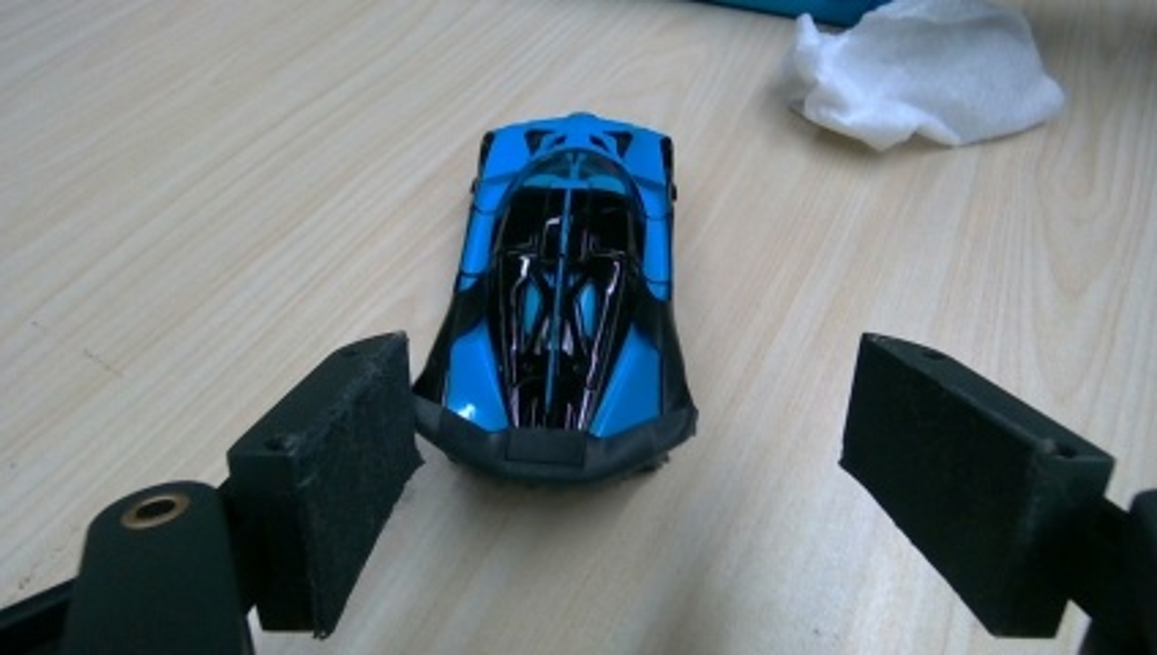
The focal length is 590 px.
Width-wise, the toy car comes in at 2.4 in.
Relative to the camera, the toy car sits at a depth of 5.7 in.
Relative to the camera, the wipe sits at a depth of 8.7 in.
